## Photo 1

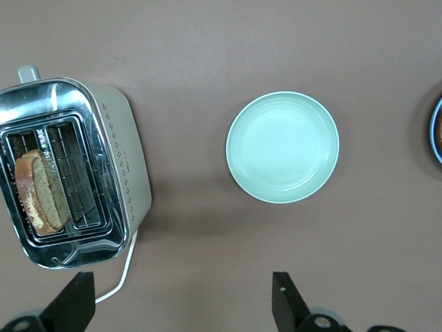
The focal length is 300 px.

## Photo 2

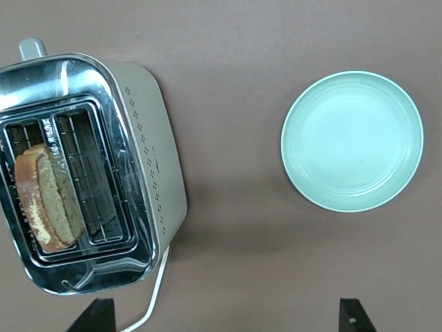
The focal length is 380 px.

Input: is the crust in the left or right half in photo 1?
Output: left
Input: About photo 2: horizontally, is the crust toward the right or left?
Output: left
